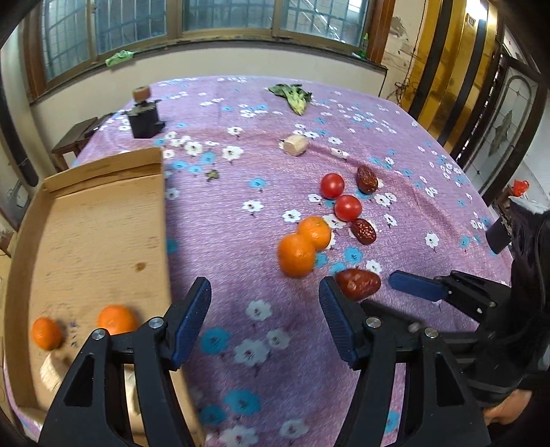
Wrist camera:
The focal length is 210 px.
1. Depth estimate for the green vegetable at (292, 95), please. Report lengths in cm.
43.1 cm.
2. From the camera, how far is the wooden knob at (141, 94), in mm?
260 mm.
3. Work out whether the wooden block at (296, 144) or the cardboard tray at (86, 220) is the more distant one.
The wooden block.
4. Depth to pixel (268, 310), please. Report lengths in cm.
16.4 cm.
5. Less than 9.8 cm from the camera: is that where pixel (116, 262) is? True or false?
False.
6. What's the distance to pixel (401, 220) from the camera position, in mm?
242 mm.
